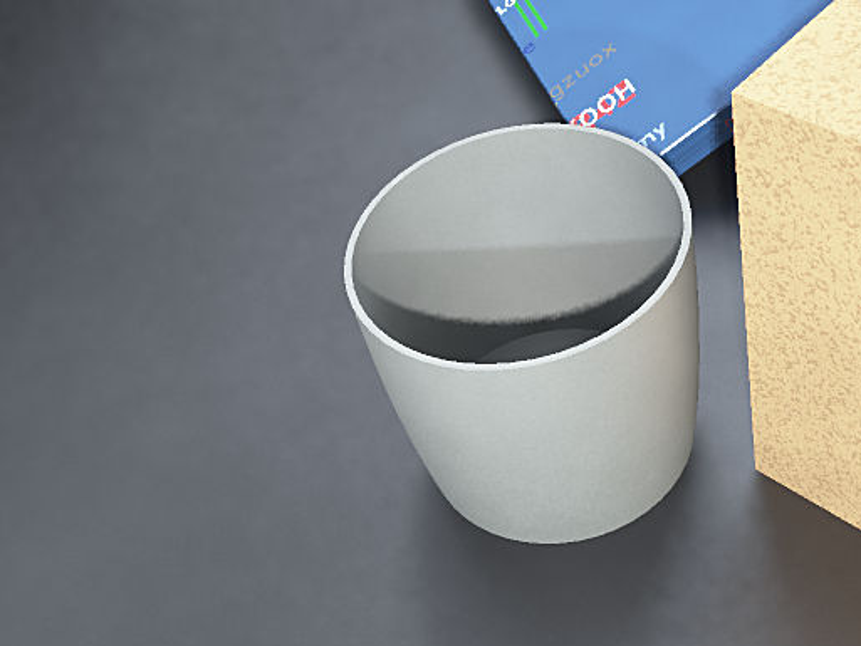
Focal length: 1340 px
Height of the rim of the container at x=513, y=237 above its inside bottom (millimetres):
58
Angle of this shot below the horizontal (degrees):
45
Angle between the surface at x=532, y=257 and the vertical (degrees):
4
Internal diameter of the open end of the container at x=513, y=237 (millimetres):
65
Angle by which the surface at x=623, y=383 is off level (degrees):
89
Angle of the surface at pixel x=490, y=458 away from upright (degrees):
3
